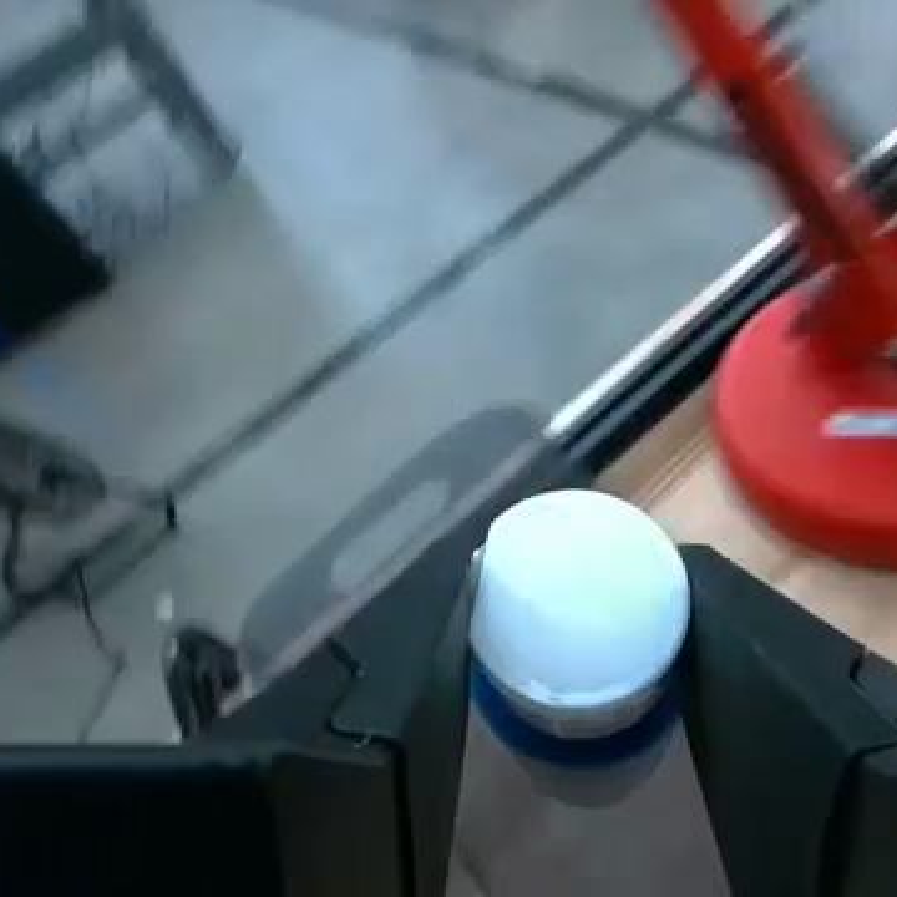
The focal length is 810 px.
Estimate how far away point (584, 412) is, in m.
0.378
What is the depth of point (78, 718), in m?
1.511
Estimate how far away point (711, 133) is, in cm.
194.4
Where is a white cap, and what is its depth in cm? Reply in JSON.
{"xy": [581, 599], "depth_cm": 9.3}
